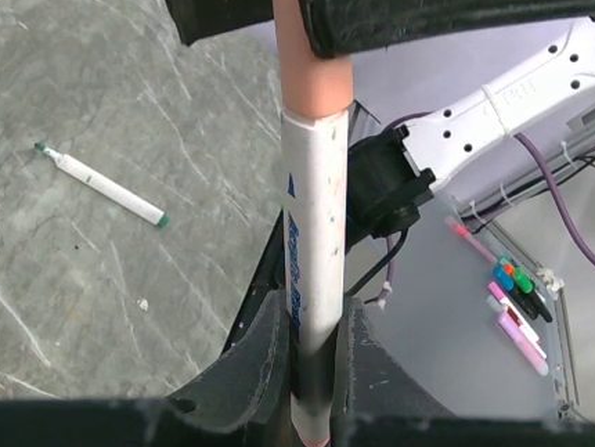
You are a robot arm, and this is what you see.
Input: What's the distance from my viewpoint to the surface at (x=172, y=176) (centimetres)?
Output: 50.1 centimeters
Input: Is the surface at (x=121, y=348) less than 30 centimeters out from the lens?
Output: No
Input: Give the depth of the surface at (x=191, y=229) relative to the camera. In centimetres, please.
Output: 48.5 centimeters
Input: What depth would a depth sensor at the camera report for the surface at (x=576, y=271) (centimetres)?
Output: 100.6 centimeters
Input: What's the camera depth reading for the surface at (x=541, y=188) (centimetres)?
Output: 77.1 centimeters
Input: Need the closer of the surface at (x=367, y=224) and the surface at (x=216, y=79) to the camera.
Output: The surface at (x=367, y=224)
